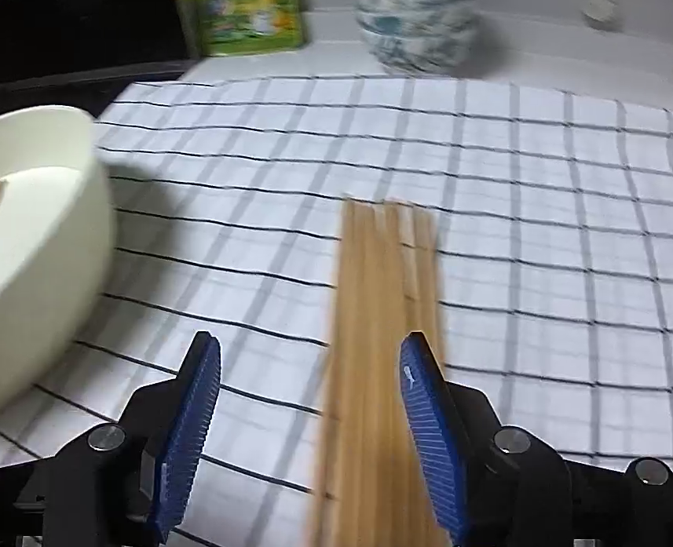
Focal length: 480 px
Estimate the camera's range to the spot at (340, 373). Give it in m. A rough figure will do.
0.24
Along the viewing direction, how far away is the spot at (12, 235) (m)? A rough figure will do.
0.31
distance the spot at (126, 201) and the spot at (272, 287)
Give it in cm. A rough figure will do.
16
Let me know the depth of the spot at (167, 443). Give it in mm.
78
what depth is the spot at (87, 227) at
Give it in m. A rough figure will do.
0.25
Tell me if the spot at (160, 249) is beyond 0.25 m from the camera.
Yes.
